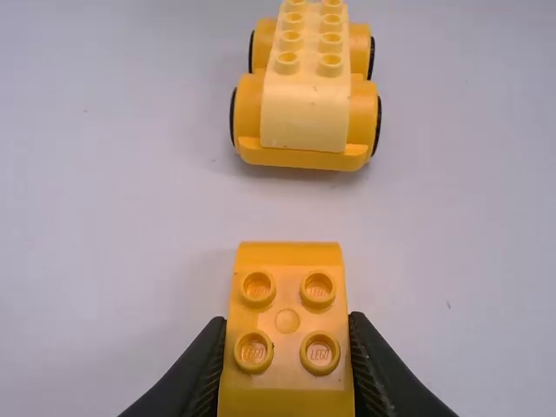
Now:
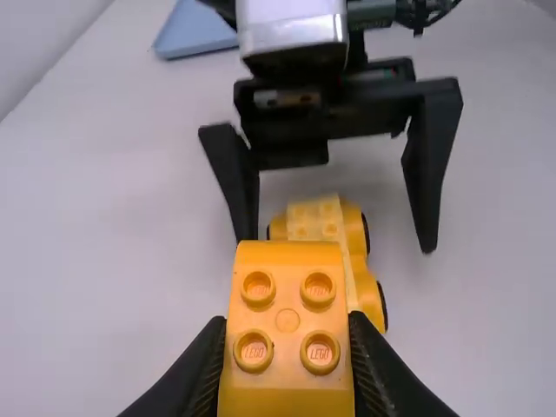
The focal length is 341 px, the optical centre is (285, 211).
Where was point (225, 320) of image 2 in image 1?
on the gripper
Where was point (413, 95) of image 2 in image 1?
moved
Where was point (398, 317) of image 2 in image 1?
[389, 155]
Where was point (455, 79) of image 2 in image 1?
moved
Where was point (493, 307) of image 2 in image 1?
[501, 164]
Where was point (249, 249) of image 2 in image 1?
moved
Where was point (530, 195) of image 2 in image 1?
out of view
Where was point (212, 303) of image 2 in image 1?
[169, 110]
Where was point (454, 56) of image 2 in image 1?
out of view
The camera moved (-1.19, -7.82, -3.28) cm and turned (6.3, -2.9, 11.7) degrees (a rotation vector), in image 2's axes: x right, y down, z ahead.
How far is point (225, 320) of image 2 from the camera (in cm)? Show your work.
Same point in image 1: it moves with the camera, so can't triangulate
Depth ≈ 8.9 cm
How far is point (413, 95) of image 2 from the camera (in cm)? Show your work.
Same point in image 1: it moved, so can't triangulate
Depth ≈ 17.3 cm
